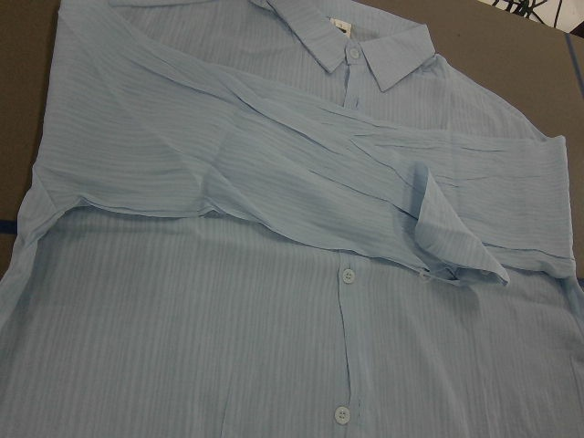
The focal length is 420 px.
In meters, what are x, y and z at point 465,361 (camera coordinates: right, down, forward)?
(0.155, 0.126, 0.381)

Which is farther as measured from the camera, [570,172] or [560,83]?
[560,83]

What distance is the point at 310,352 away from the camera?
1.104 ft

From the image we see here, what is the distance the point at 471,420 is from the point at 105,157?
37.4cm

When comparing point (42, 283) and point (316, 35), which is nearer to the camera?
point (42, 283)

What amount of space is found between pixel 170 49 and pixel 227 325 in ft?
0.838

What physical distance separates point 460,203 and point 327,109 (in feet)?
0.561

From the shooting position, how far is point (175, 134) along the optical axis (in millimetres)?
362

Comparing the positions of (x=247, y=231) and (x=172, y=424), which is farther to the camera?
(x=247, y=231)

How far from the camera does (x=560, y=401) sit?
1.316 feet

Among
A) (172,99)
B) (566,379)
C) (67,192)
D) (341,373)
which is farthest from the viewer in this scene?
(566,379)

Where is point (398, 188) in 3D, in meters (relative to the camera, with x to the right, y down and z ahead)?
(0.105, -0.033, 0.423)

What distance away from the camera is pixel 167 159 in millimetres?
351

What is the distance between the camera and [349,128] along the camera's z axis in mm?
430

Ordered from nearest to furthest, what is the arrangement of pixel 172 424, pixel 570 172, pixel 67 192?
pixel 172 424
pixel 67 192
pixel 570 172

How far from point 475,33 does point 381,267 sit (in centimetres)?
38.4

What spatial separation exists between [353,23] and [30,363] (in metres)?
0.454

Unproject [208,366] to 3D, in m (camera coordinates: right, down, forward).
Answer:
(-0.061, 0.105, 0.307)

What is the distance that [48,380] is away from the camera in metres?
0.272

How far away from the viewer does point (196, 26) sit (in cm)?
41.2

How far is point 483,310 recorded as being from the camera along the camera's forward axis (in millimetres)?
408

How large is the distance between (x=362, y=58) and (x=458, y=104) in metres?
0.129

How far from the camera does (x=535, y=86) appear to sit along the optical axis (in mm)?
571
